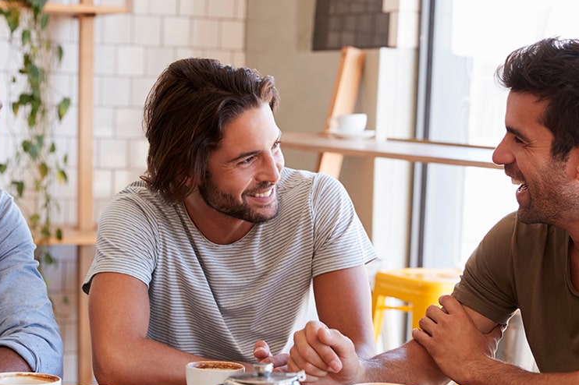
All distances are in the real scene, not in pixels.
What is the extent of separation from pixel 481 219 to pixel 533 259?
6.51 feet

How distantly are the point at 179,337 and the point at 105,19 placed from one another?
2934 millimetres

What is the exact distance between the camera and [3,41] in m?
4.85

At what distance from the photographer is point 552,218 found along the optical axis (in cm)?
205

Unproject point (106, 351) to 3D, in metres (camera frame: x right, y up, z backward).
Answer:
(-0.34, -0.29, -2.10)

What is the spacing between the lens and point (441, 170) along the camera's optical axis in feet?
14.1

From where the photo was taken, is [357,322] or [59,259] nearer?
[357,322]

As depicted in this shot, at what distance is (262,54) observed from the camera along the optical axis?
511cm

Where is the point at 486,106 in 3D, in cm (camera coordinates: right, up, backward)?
(70, 31, -407)

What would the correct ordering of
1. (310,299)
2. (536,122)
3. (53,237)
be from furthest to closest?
(53,237) > (310,299) > (536,122)

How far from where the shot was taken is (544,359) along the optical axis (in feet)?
7.01

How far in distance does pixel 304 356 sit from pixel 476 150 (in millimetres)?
1450

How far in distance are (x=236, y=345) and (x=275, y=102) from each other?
52 centimetres

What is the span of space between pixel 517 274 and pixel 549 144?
0.88 ft

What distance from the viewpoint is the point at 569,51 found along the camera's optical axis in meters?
2.05

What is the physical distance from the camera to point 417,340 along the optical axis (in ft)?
6.95

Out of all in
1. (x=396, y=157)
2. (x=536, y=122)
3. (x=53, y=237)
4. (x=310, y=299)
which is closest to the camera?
(x=536, y=122)

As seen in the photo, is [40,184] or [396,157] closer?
[396,157]

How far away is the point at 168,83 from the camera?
2.43 m

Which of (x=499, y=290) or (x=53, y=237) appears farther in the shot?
(x=53, y=237)

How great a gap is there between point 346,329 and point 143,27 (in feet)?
9.92

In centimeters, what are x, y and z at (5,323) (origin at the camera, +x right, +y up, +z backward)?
(-52, -24, -209)

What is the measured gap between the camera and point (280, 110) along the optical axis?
4.97m
